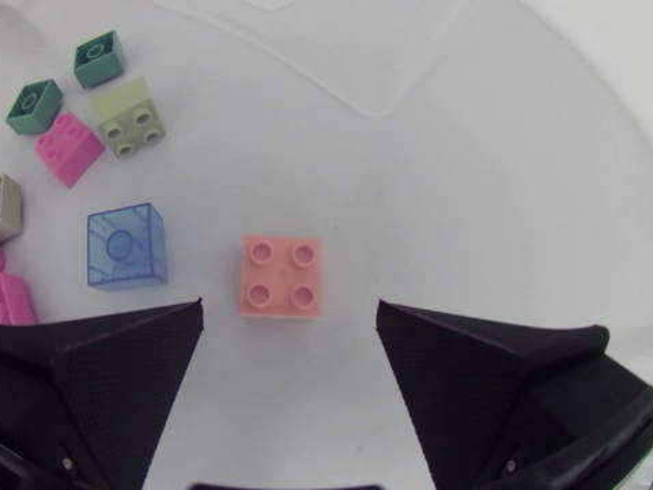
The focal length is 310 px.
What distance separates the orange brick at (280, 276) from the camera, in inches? 4.6 in.
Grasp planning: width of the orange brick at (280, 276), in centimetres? 3.0 cm.
